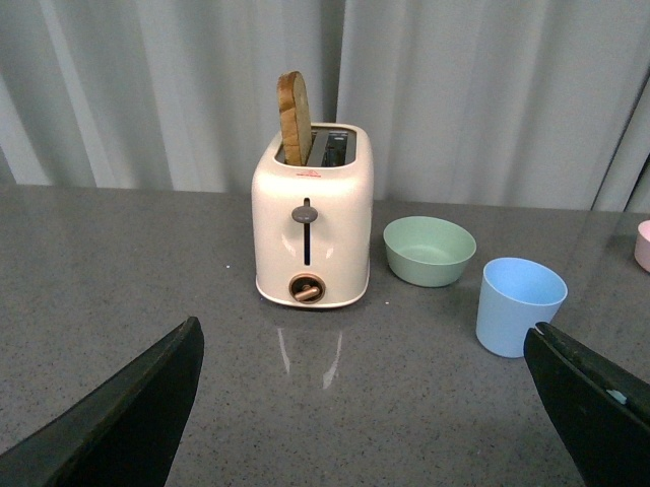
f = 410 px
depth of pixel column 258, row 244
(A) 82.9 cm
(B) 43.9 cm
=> (B) 43.9 cm
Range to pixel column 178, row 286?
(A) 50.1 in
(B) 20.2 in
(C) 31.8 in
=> (B) 20.2 in
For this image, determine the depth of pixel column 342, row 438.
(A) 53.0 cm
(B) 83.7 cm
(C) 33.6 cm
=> (C) 33.6 cm
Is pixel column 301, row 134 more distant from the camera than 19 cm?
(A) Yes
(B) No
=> (A) Yes
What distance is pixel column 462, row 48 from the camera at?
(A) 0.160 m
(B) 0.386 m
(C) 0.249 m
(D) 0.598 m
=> (D) 0.598 m
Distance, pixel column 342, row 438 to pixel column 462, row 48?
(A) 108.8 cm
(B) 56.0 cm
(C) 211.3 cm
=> (B) 56.0 cm
